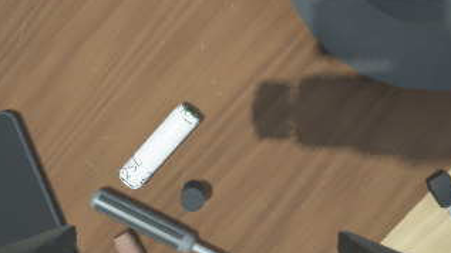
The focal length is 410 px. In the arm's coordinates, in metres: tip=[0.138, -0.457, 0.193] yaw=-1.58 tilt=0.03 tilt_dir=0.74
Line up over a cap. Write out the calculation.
Cap: pixel (192, 195)
Going straight down, the gripper lands at: (215, 118)
Offset right in the image ≈ -0.014 m
Offset up in the image ≈ -0.049 m
Image right, in the arm's axes = (cos(yaw), sin(yaw)) = (cos(-1.58), sin(-1.58)) = (-0.009, -1.000)
Image up, in the arm's axes = (-sin(yaw), cos(yaw)) = (1.000, -0.009)
Move = offset right * image right + offset up * image up = -0.014 * (-0.009, -1.000) + (-0.049) * (1.000, -0.009) = (-0.049, 0.014) m
Goal = tip + move = (0.138, -0.457) + (-0.049, 0.014) = (0.089, -0.443) m
Length of the move = sqrt((-0.049)^2 + 0.014^2) = 0.051 m
Lined up already (within 0.02 m)? 0.051 >= 0.02, so no
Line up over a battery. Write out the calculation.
Battery: pixel (158, 147)
Going straight down, the gripper lands at: (215, 118)
Offset right in the image ≈ -0.037 m
Offset up in the image ≈ -0.017 m
Image right, in the arm's axes = (cos(yaw), sin(yaw)) = (cos(-1.58), sin(-1.58)) = (-0.009, -1.000)
Image up, in the arm's axes = (-sin(yaw), cos(yaw)) = (1.000, -0.009)
Move = offset right * image right + offset up * image up = -0.037 * (-0.009, -1.000) + (-0.017) * (1.000, -0.009) = (-0.017, 0.037) m
Goal = tip + move = (0.138, -0.457) + (-0.017, 0.037) = (0.121, -0.420) m
Length of the move = sqrt((-0.017)^2 + 0.037^2) = 0.041 m
Lined up already (within 0.02 m)? 0.041 >= 0.02, so no
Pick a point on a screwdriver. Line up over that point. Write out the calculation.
Screwdriver: pixel (172, 236)
Going straight down, the gripper lands at: (215, 118)
Offset right in the image ≈ -0.027 m
Offset up in the image ≈ -0.080 m
Image right, in the arm's axes = (cos(yaw), sin(yaw)) = (cos(-1.58), sin(-1.58)) = (-0.009, -1.000)
Image up, in the arm's axes = (-sin(yaw), cos(yaw)) = (1.000, -0.009)
Move = offset right * image right + offset up * image up = -0.027 * (-0.009, -1.000) + (-0.080) * (1.000, -0.009) = (-0.080, 0.028) m
Goal = tip + move = (0.138, -0.457) + (-0.080, 0.028) = (0.058, -0.429) m
Length of the move = sqrt((-0.080)^2 + 0.028^2) = 0.085 m
Lined up already (within 0.02 m)? 0.085 >= 0.02, so no
